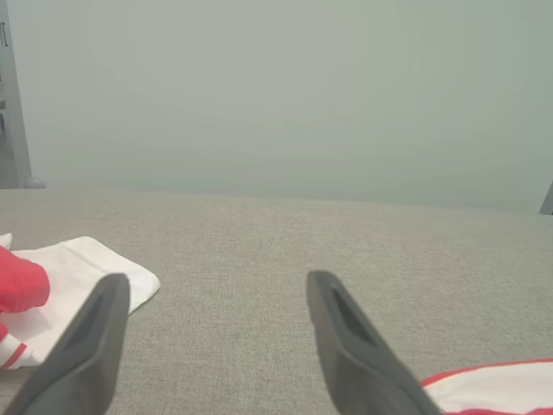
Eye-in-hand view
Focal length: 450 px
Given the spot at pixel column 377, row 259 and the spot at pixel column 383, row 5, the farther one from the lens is the spot at pixel column 383, row 5.
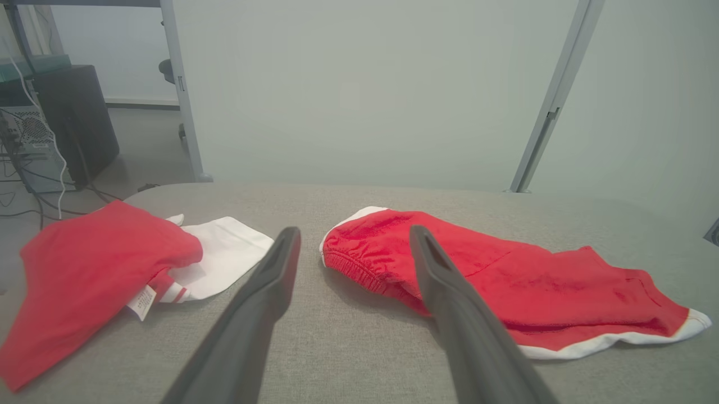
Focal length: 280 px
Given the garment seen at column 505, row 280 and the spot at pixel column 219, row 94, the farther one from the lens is the spot at pixel column 219, row 94.
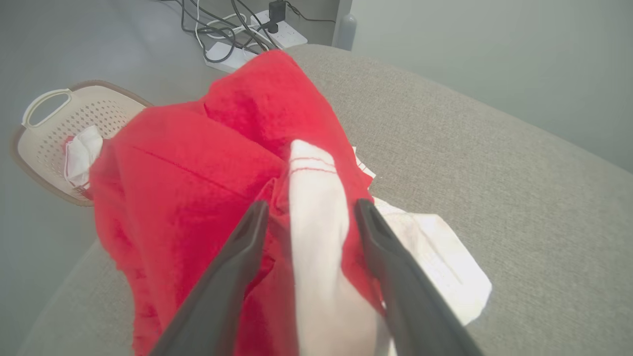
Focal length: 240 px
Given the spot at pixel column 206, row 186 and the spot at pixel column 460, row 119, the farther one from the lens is the spot at pixel column 460, row 119.
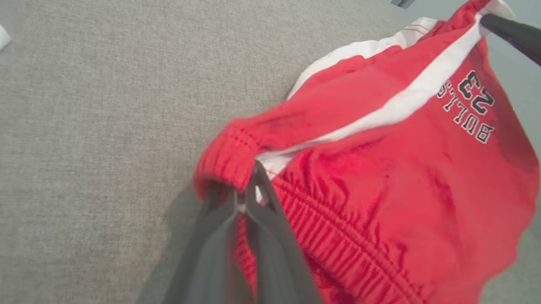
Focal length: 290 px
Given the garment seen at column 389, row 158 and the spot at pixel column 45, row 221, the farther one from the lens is the garment seen at column 389, row 158.
